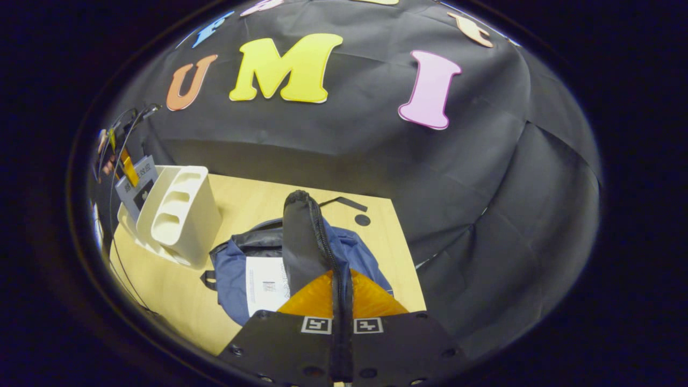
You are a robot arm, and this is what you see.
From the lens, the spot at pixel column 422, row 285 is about 851 mm away.
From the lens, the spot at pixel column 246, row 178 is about 689 mm away.
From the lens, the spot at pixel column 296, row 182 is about 695 mm away.
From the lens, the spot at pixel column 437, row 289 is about 750 mm away.
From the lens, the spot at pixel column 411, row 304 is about 377 mm away.
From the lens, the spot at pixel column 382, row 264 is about 487 mm away.
